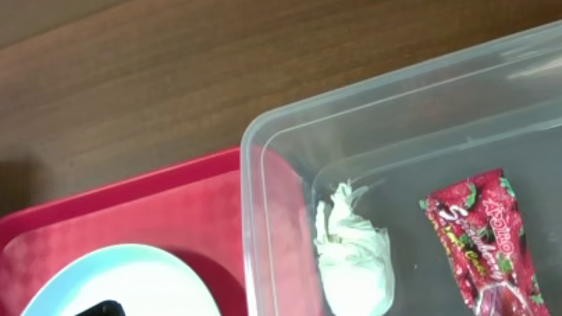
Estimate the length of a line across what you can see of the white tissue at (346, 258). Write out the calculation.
Physical size ≈ 4.3 cm
Endpoints: (319, 263), (388, 251)
Size in pixels = sqrt((388 - 319)^2 + (263 - 251)^2) = 70 px
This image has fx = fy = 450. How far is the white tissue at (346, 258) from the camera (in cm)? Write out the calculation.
Distance from the camera = focal length * physical size / size in pixels = 450 * 4.3 / 70 = 27.6 cm
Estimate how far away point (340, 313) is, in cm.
26.8
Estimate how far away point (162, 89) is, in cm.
40.8
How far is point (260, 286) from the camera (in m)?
0.210
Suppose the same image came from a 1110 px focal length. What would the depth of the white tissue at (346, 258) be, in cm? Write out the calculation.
Distance from the camera = focal length * physical size / size in pixels = 1110 * 4.3 / 70 = 68.2 cm
